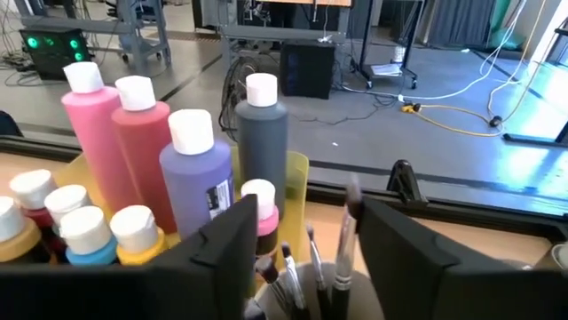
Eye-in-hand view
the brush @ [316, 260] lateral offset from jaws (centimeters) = 0.8 right
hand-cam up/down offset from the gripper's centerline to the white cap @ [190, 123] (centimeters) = 1.1 up
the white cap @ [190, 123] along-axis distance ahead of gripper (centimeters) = 8.7
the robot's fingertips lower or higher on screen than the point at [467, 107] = lower
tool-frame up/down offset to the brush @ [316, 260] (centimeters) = 5.3 down
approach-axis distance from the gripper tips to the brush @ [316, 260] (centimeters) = 3.3
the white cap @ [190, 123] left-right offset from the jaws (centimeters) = 7.1 left
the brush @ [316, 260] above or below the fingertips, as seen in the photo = below
